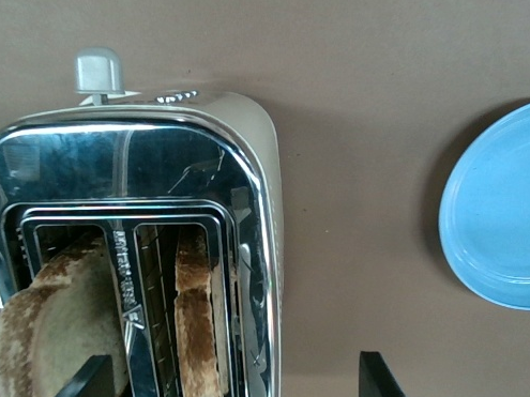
**Question:** After a vertical flip of this frame, where would the blue plate located at (523,214) appear: right or left?
**Answer:** right

**Question:** Is a small rightward camera yaw a good way to centre the toaster located at (127,169)?
**Answer:** no

**Question:** If this photo were flipped horizontally, would the slice located at (59,323) appear on the left or right side of the gripper?
**Answer:** right

**Question:** If the slice located at (59,323) were moved across to the opposite side of the gripper, which way would it go in the image, left or right?
**Answer:** right

**Question:** Which side of the toaster located at (127,169) do I nudge, right or left, so it ends up closer to the middle of the image?
**Answer:** left

**Question:** If the image is read out row by row starting from the top, is the slice located at (59,323) reached after the toaster located at (127,169)?
**Answer:** yes

